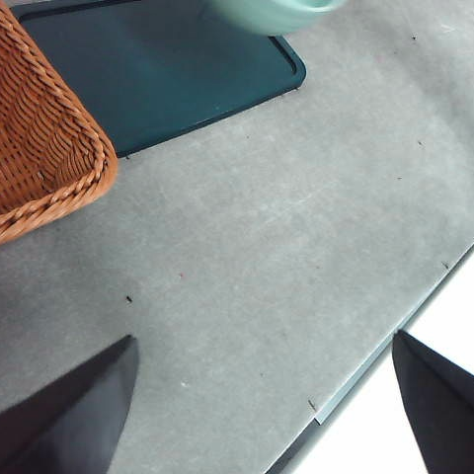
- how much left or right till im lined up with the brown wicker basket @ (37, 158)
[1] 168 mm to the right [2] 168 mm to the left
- 2
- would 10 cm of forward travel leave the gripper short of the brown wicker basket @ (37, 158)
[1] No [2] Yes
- 2
